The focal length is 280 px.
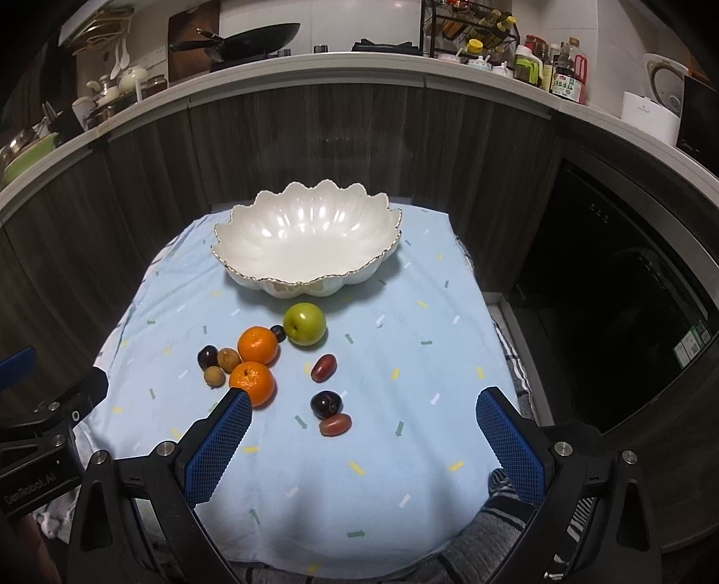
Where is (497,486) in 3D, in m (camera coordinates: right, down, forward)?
(0.123, 0.164, 0.197)

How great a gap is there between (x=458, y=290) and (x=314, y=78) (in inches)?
22.02

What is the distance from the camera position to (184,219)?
71.2 cm

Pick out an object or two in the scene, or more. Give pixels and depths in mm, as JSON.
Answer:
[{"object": "bowl", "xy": [307, 243], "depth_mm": 453}]

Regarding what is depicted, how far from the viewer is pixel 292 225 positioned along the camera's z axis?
1.566 feet

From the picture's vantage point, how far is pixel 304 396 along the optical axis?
0.269 m

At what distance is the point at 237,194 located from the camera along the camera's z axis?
67.3 cm

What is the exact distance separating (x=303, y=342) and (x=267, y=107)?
0.581 metres

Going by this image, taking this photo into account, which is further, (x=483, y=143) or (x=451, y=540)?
(x=483, y=143)

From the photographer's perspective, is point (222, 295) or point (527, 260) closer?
point (222, 295)

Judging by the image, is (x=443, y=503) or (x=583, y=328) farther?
(x=583, y=328)

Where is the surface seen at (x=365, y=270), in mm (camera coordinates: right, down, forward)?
(1, -46, 323)

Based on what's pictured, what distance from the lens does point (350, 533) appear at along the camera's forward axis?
6.94 inches

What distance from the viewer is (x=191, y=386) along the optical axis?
0.264 meters

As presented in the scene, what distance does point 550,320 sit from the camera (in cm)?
68.1

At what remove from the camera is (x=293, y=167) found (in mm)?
631

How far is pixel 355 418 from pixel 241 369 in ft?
0.396

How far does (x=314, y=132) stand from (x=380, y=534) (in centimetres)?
74.0
